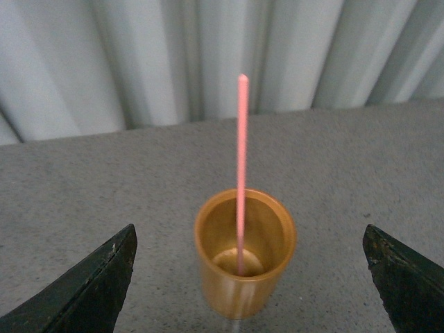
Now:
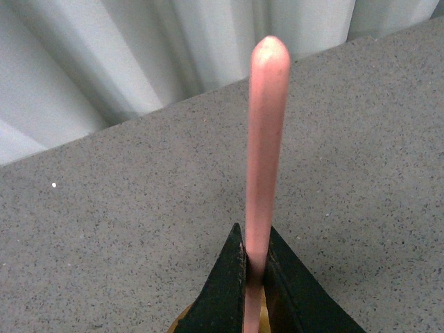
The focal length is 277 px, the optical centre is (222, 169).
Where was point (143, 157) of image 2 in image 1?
[157, 153]
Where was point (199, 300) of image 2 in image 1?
on the gripper
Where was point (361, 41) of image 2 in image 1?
[318, 109]
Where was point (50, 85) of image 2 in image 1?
[106, 88]
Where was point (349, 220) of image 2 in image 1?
[298, 212]
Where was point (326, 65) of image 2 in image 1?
[294, 119]
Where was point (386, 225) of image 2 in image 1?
[321, 218]
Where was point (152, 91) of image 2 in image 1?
[174, 110]
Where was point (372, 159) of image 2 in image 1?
[317, 179]
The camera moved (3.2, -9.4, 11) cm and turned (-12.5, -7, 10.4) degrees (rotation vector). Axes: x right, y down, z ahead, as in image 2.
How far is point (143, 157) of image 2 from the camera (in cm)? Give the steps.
In image 1: (157, 153)
Lens distortion: small
With the camera's turn undone = (157, 153) rotated by (12.5, 7, -10.4) degrees = (183, 101)
Disparity in y = 101 - 157 = -56 px
Pixels from centre = 101 - 169 = -68 px
Depth = (focal length × move down - pixels from centre × move ahead) / disparity = (277 × (-9.4) - (-68) × 11) / (-56) = (-2603.8 - (-748)) / (-56) = -1855.8 / (-56) = 33.1 cm
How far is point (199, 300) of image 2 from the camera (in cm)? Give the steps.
In image 1: it moves with the camera, so can't triangulate
Estimated depth ≈ 6.5 cm
